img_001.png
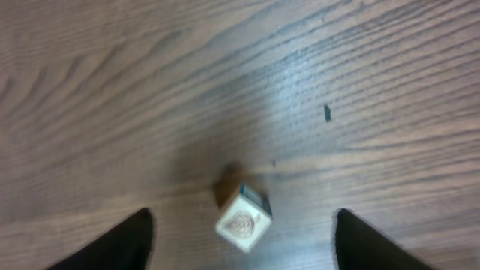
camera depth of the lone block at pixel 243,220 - 16.8 centimeters.
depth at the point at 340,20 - 18.1 centimeters.
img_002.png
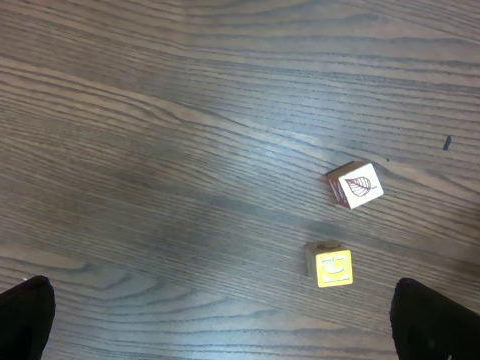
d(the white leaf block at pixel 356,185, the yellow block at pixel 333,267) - 7.1 centimeters.
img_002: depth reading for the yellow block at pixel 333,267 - 27.5 centimeters.
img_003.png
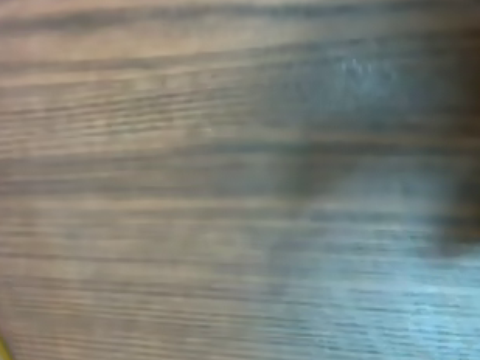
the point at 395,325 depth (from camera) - 11.9 centimeters.
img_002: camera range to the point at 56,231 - 28.6 centimeters.
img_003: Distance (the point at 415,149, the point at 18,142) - 10.4 centimeters.
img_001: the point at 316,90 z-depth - 18.7 centimeters.
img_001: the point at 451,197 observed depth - 18.8 centimeters.
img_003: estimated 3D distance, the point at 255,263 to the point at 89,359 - 7.4 centimeters.
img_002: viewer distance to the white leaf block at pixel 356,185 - 27.4 centimeters.
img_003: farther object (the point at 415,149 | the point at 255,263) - The point at 255,263.
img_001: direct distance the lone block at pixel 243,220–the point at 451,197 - 16.4 centimeters.
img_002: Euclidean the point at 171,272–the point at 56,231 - 11.2 centimeters.
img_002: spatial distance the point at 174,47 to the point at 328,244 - 22.7 centimeters.
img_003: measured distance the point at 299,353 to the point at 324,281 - 2.5 centimeters.
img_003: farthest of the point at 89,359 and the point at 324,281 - The point at 89,359.
